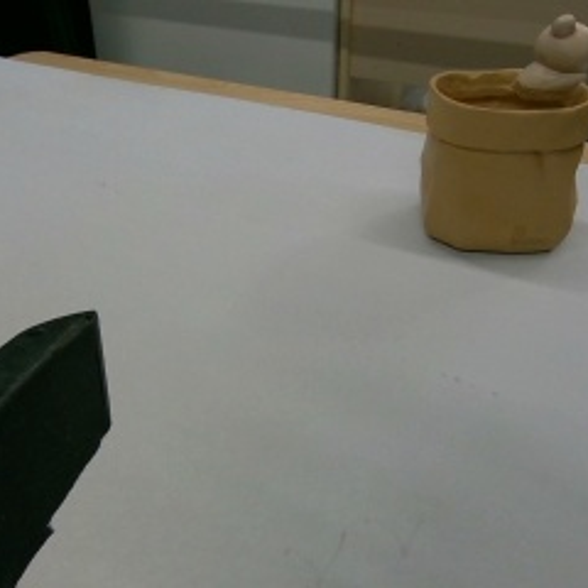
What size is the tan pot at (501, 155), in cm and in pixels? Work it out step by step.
True size ≈ 9.4 cm
Edge pixels: (495, 250), (515, 70)
Size in pixels = sqrt((515 - 495)^2 + (250 - 70)^2) = 181 px
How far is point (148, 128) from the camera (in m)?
0.409
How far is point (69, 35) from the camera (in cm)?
145.5
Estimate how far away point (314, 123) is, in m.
0.416
